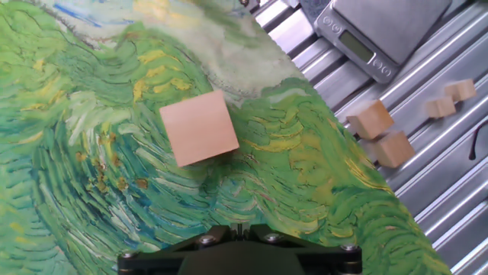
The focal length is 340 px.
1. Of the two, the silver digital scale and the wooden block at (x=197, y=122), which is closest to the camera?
the wooden block
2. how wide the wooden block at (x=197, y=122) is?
approx. 2.3 in
